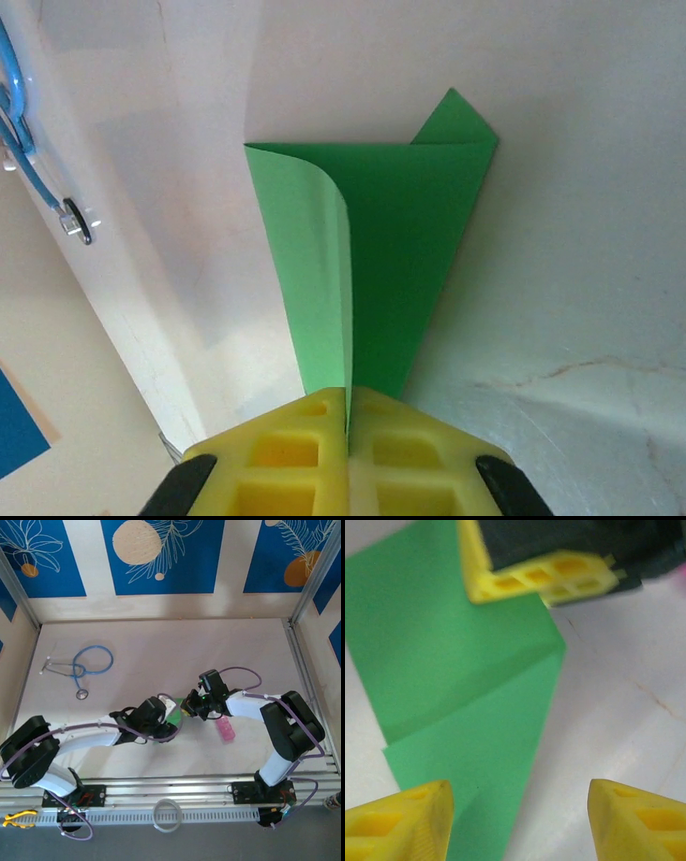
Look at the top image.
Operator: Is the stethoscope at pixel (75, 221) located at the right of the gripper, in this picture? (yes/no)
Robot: No.
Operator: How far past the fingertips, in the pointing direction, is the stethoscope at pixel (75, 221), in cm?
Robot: 28.0
